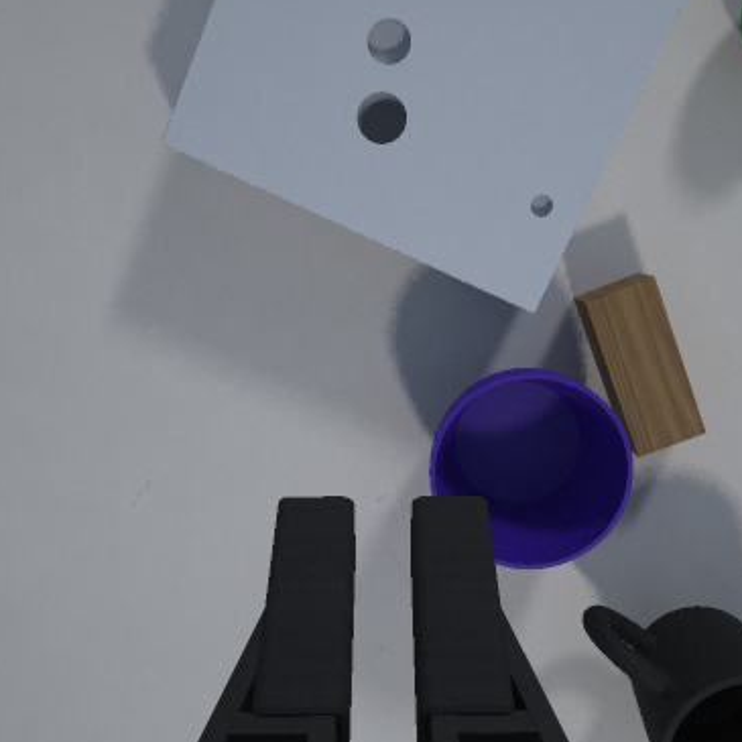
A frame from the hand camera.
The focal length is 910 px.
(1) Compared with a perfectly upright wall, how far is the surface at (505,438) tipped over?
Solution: 90 deg
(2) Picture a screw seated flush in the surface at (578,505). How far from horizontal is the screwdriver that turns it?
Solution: 13 deg
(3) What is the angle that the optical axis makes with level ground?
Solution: 81 deg
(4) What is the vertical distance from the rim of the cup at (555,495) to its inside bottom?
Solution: 2.1 inches
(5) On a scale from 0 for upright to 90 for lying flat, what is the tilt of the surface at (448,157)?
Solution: 90 deg
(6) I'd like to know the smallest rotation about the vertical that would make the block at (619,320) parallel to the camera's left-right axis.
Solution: 68 deg
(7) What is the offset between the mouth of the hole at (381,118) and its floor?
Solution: 1.0 inches
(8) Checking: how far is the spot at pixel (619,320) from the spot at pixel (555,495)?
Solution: 3.4 inches
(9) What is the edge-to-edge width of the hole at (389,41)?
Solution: 0.6 inches
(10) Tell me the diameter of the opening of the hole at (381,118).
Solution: 0.7 inches
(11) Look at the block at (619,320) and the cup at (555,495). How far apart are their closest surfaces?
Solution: 0.3 inches
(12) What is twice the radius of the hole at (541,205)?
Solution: 0.3 inches
